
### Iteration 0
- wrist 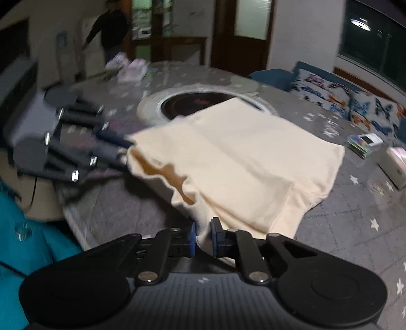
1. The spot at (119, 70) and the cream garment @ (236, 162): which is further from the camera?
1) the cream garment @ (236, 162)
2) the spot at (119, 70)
2
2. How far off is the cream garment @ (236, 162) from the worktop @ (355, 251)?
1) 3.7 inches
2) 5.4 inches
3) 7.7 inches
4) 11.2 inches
3
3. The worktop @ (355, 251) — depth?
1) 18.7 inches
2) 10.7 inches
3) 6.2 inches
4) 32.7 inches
3
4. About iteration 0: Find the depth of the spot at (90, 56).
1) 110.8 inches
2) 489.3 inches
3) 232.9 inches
1
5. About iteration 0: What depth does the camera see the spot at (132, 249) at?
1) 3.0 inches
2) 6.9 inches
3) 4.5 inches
1

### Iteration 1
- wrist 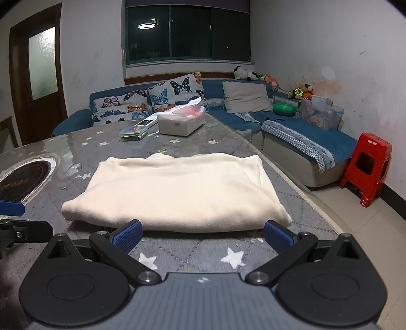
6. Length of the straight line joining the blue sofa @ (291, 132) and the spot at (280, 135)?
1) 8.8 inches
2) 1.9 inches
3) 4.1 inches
3
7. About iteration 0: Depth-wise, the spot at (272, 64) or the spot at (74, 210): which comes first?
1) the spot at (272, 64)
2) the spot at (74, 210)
2
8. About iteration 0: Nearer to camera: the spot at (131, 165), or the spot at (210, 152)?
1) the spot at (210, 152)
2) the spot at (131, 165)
2
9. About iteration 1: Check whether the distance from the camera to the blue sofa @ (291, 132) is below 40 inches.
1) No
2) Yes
1
